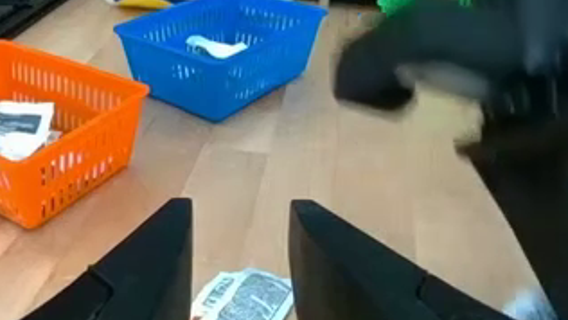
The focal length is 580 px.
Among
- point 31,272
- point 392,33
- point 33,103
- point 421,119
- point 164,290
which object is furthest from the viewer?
point 421,119

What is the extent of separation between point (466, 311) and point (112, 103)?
1.123 feet

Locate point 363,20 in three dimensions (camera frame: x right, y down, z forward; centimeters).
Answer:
(8.6, -15.5, 66.2)

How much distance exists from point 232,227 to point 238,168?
6.3 cm

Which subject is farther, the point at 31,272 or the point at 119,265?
the point at 31,272

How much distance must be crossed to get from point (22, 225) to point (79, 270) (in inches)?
2.11

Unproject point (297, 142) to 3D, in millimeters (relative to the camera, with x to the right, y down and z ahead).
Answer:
(8, -13, 430)

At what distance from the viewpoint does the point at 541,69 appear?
213 mm

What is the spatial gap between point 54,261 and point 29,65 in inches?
6.80

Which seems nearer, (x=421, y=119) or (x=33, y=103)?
(x=33, y=103)

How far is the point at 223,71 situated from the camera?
0.42 m

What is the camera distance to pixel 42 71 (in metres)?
0.40

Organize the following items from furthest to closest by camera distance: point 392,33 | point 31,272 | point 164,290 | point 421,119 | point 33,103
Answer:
point 421,119, point 33,103, point 31,272, point 392,33, point 164,290

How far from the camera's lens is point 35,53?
15.75 inches

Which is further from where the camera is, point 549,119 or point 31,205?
point 31,205

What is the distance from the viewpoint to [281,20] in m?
0.52

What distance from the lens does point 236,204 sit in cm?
36.1

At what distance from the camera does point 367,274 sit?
0.08 meters

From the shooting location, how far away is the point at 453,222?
0.36m

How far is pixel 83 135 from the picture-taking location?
327 mm

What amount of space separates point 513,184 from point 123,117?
0.22 meters

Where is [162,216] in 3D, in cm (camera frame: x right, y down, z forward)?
(-2.0, 0.9, 9.5)
